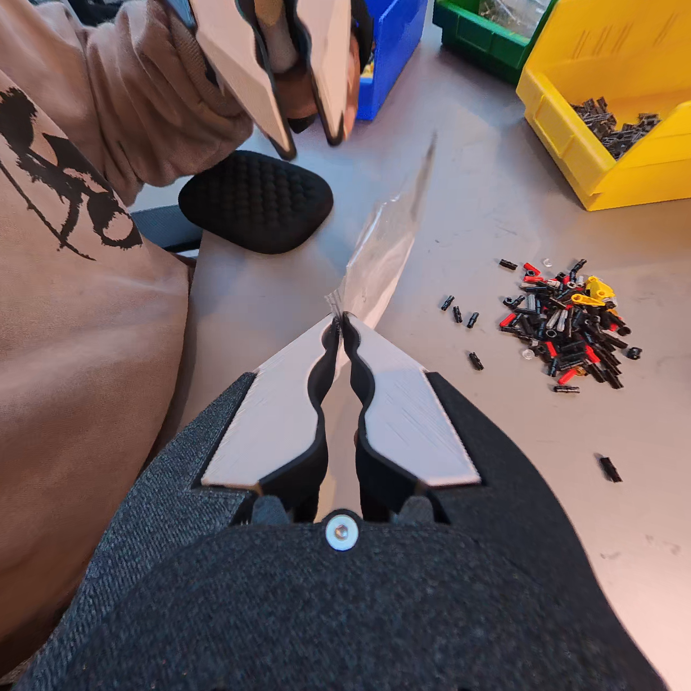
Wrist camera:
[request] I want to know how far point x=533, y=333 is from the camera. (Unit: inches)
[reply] Roughly 9.7 in.
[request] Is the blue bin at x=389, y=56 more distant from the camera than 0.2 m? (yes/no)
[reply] yes
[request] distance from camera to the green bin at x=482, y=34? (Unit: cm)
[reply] Somewhere near 40.8 cm.
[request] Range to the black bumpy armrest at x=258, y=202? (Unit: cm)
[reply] 32.5 cm.
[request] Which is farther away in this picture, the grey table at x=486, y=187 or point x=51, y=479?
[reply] The grey table at x=486, y=187, it's more distant.
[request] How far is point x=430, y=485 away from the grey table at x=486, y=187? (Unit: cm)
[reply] 37.3 cm or so.
